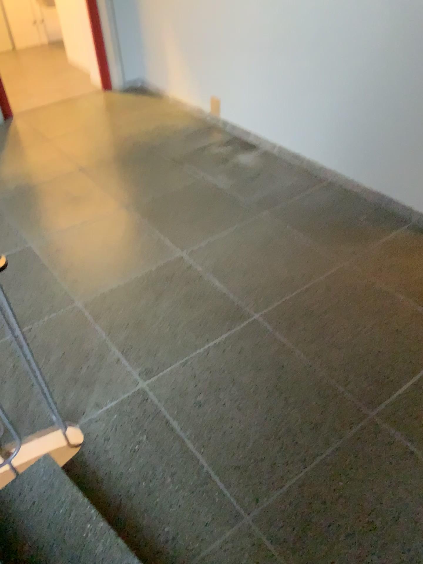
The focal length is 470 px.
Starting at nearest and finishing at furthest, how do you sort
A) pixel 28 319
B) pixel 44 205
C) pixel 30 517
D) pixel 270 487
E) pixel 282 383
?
pixel 30 517, pixel 270 487, pixel 282 383, pixel 28 319, pixel 44 205

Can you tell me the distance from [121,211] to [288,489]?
2.13 m

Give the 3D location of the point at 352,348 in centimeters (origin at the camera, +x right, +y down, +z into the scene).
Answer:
(67, 34, 221)

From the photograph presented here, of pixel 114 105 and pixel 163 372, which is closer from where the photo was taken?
pixel 163 372

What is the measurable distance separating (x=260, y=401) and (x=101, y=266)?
1287mm

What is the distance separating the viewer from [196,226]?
3037 millimetres

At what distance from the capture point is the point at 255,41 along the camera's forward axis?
344cm

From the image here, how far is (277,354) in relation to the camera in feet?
7.23

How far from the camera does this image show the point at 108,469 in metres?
1.82

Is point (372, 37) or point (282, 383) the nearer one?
point (282, 383)

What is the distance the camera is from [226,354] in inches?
87.6

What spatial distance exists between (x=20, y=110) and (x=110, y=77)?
977 mm

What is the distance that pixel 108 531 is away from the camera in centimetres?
153

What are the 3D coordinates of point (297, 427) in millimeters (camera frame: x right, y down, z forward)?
(355, 618, 1911)

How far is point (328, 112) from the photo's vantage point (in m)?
3.15

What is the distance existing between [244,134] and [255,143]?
6.3 inches

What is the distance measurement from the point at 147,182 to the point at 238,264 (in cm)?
117

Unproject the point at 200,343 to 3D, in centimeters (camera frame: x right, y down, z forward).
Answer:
(-5, 33, 229)

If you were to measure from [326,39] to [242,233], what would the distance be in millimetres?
1322

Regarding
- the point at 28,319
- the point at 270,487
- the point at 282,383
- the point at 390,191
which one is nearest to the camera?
the point at 270,487

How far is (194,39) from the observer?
4.02m

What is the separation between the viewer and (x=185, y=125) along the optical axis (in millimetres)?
4273
